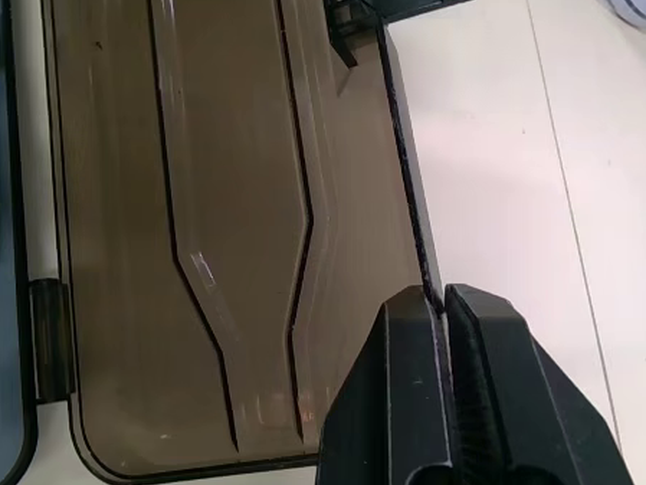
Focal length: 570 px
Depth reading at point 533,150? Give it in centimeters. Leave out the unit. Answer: 31.0
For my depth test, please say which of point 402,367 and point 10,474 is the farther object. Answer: point 10,474
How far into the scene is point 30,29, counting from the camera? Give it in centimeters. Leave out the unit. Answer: 16.4
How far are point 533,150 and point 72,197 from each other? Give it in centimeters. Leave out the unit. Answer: 24.5
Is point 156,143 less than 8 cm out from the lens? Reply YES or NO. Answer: NO
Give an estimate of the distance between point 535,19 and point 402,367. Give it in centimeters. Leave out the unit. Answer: 35.0
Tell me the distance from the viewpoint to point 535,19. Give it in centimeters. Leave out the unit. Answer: 35.7
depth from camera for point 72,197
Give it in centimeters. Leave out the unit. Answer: 14.9
